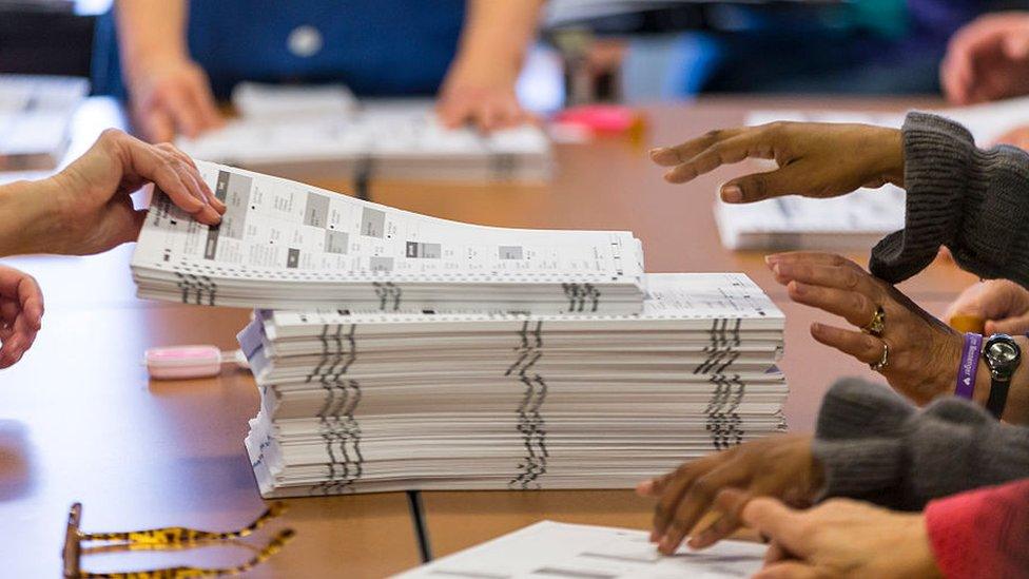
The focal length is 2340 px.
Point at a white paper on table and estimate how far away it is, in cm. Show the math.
Location: (590, 556)
Endpoints: (397, 575), (761, 556)
Apparent size = √((761 − 397)² + (575 − 556)²) = 364 px
Real size ≈ 24.2 cm
Distance = focal length × real size ÷ apparent size = 2340 × 24.2 ÷ 364 = 155.6 cm
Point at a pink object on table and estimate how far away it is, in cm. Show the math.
Location: (183, 362)
Endpoints: (147, 363), (221, 361)
Apparent size = √((221 − 147)² + (363 − 361)²) = 74 px
Real size ≈ 6.1 cm
Distance = focal length × real size ÷ apparent size = 2340 × 6.1 ÷ 74 = 192.9 cm
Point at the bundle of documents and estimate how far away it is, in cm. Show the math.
Location: (513, 391)
Endpoints: (252, 421), (775, 370)
Apparent size = √((775 − 252)² + (421 − 370)²) = 525 px
Real size ≈ 37.4 cm
Distance = focal length × real size ÷ apparent size = 2340 × 37.4 ÷ 525 = 166.7 cm
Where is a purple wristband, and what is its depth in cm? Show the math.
Location: (969, 365)
Endpoints: (963, 397), (974, 333)
Apparent size = √((974 − 963)² + (397 − 333)²) = 65 px
Real size ≈ 5.1 cm
Distance = focal length × real size ÷ apparent size = 2340 × 5.1 ÷ 65 = 183.6 cm
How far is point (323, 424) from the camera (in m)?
1.655
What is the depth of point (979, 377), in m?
1.851
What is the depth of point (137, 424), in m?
1.800
